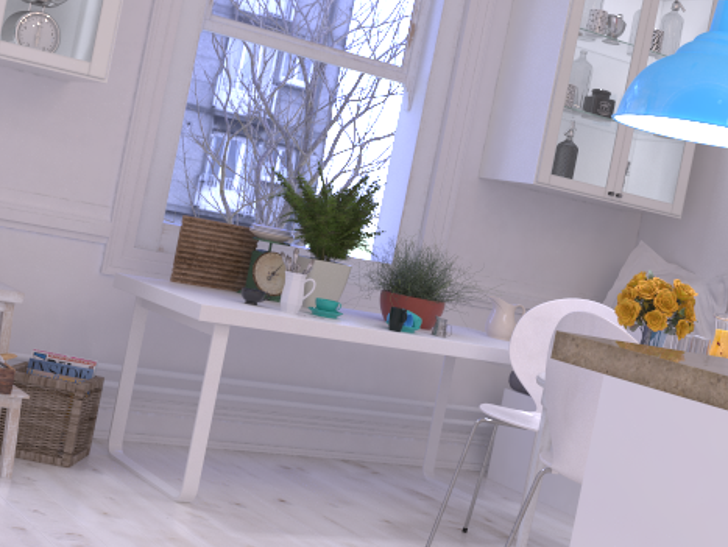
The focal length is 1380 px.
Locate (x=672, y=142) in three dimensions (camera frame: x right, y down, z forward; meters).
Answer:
(1.32, -0.56, 5.83)

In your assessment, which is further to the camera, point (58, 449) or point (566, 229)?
point (566, 229)

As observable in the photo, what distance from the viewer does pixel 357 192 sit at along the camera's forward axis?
484cm

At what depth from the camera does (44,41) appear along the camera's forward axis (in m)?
4.44

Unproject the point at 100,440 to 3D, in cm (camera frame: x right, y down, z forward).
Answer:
(-94, 60, 504)

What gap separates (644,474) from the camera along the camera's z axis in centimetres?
196

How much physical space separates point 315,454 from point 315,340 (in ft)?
1.48

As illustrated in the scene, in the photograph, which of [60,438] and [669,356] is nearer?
[669,356]

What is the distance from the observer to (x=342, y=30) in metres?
5.58

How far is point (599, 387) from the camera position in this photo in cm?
330

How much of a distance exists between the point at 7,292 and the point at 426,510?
5.36 ft

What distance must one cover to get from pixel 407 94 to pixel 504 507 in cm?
175

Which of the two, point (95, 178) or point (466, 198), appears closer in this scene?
point (95, 178)

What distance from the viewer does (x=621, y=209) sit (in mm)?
6163

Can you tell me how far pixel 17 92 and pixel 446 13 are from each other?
1.82 m

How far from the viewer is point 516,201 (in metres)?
5.94

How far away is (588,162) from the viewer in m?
5.61

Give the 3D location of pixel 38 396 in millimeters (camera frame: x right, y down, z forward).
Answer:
(-1037, 393, 4486)

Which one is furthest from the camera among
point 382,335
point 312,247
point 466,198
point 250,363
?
point 466,198

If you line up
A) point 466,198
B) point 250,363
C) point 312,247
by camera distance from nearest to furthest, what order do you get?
point 312,247, point 250,363, point 466,198

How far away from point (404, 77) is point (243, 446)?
165 cm

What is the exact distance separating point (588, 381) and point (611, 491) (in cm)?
133

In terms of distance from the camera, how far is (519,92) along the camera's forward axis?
5661mm
